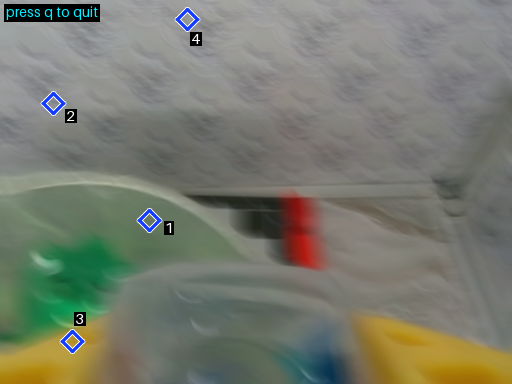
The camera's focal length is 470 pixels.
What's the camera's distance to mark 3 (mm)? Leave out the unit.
80
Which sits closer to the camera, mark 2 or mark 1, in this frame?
mark 1
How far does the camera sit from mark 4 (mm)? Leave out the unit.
446
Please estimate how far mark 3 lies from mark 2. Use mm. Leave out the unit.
494
